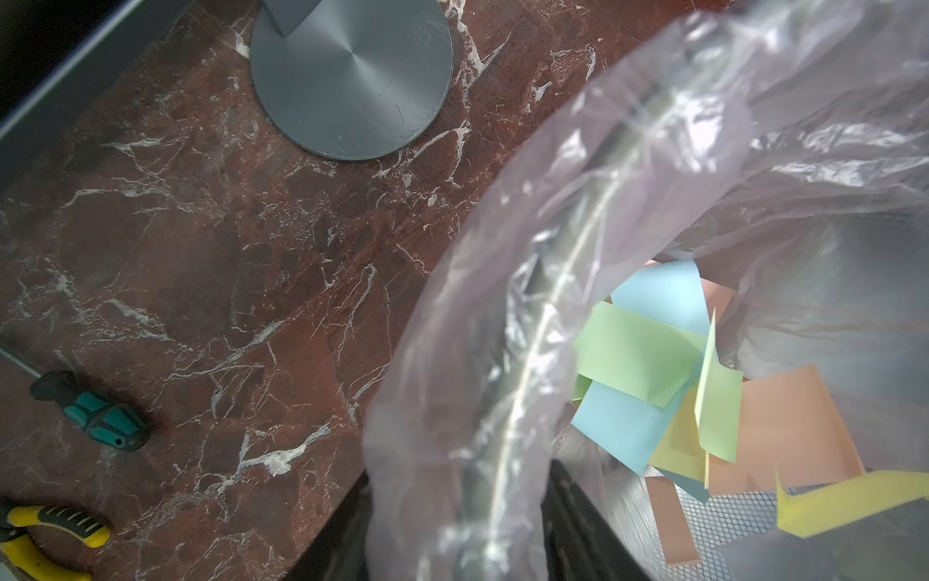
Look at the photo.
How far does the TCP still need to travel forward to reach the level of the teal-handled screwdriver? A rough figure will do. 14 cm.
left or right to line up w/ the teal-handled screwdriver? Left.
